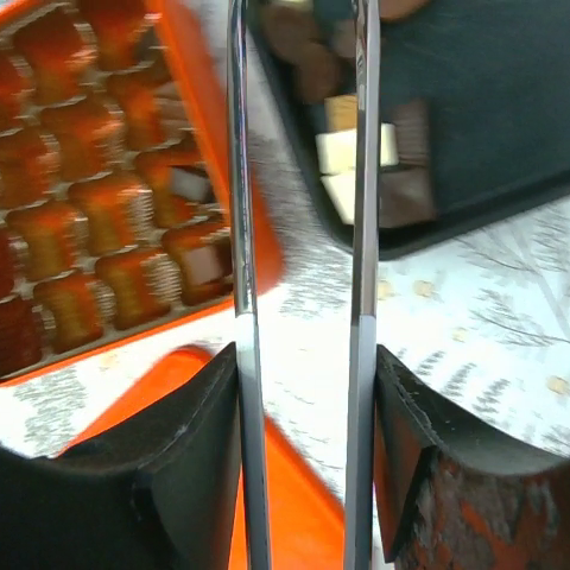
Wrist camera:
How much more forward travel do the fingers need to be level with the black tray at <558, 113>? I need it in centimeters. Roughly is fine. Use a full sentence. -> The gripper's remaining advance to be level with the black tray at <558, 113> is 16 cm.
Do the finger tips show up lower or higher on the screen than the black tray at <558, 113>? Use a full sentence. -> In the 2D image, the finger tips appear lower than the black tray at <558, 113>.
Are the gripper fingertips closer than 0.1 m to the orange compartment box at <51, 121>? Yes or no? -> No
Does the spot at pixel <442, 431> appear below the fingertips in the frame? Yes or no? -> Yes.
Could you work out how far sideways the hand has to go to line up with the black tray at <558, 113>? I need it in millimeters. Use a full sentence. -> To be in line with the black tray at <558, 113>, the fingertips should slide 128 mm right.
